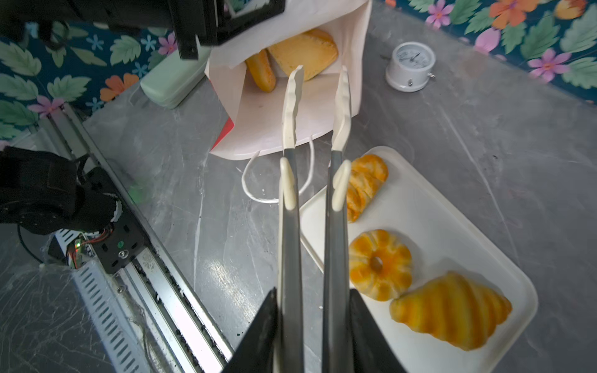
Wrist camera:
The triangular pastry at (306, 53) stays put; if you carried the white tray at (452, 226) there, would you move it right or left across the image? left
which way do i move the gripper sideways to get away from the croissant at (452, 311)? left
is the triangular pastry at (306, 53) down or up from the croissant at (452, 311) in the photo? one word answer up
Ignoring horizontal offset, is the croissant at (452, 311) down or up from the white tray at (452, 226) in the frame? down
